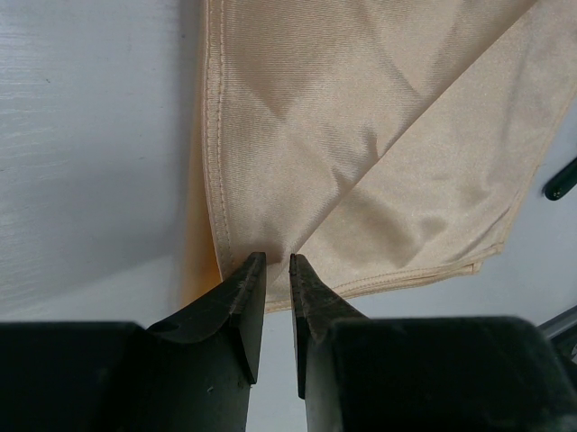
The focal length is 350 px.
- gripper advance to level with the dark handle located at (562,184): 11 centimeters
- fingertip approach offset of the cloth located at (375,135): 6 centimeters
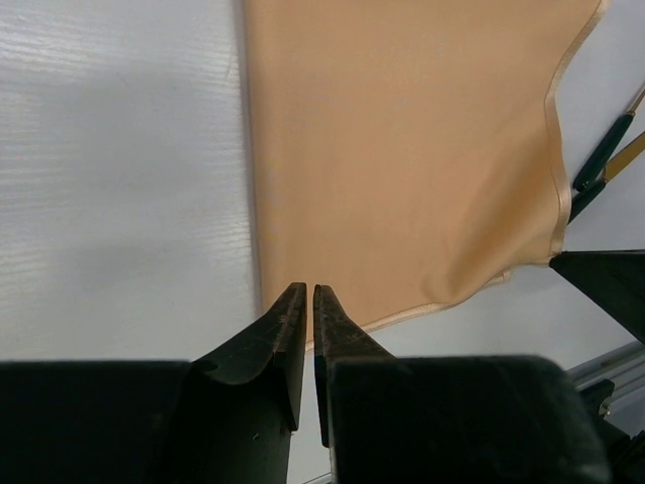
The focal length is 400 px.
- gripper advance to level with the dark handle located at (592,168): 20 centimeters
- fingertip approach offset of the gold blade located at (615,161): 22 centimeters
